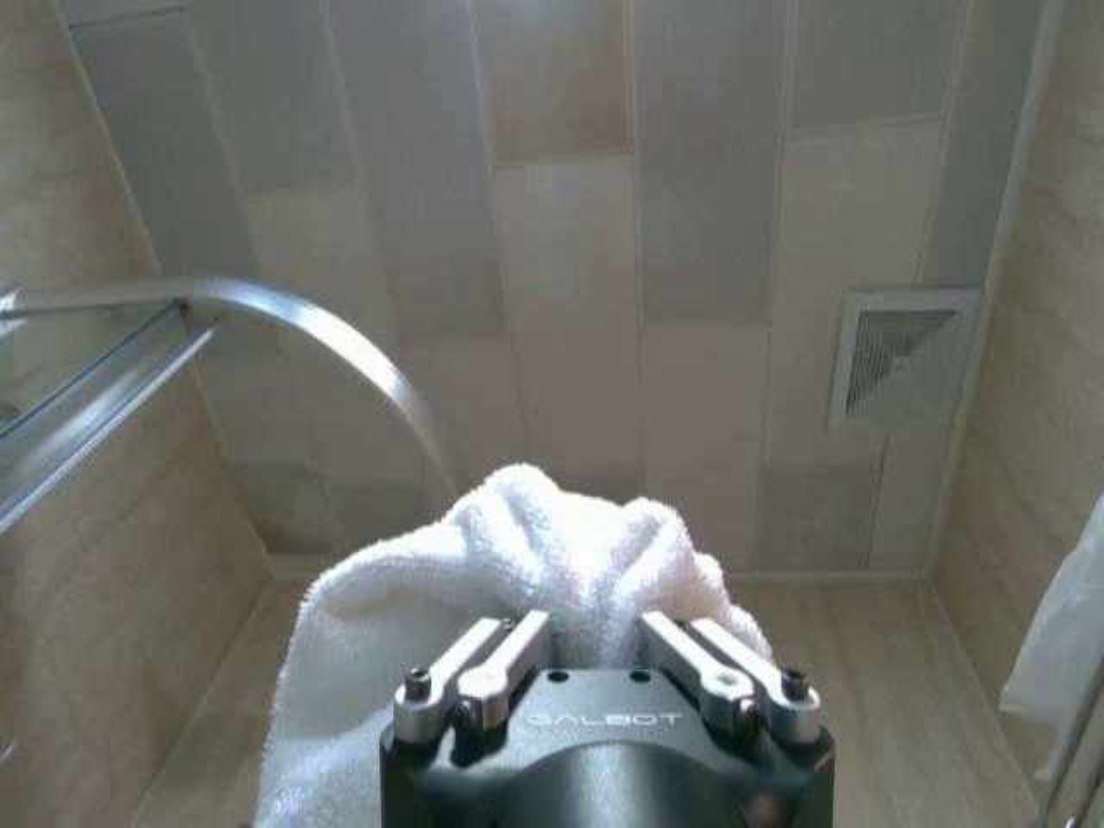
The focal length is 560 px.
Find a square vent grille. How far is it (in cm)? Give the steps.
Location: (903, 337)
Endpoints: (839, 355), (964, 358)
Apparent span = √((964 - 839)² + (358 - 355)²) = 125 px
Physical span ≈ 28.6 cm
Depth = focal length × physical span / apparent span = 560 × 28.6 / 125 = 128.1 cm
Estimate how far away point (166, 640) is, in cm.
144.3
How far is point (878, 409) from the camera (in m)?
1.397
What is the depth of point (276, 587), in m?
1.808
